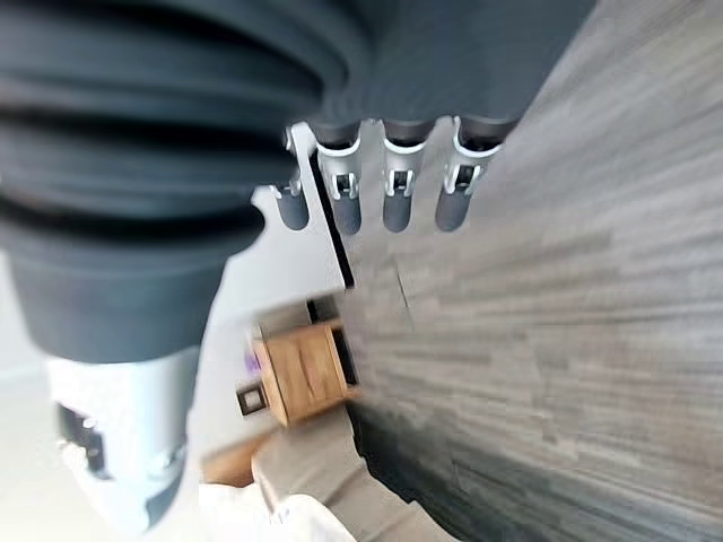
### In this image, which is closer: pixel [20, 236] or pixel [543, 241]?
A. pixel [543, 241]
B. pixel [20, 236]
B

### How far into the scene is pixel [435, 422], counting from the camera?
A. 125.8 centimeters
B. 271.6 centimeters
A

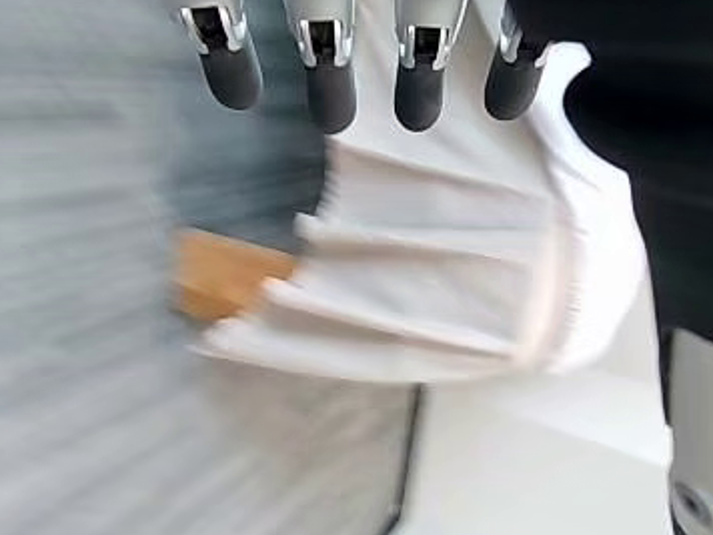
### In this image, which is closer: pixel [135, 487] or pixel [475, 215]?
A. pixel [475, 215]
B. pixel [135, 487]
A

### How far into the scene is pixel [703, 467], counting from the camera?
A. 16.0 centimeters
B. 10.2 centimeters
B

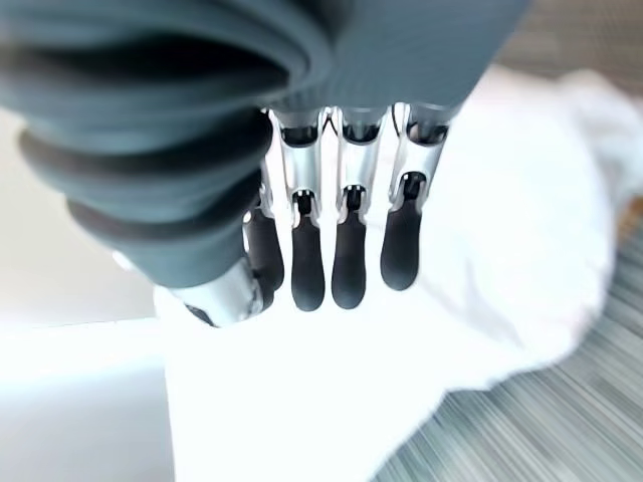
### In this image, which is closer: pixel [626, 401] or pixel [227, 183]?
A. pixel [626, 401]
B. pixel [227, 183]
B

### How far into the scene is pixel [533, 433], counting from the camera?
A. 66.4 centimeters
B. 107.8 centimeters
A

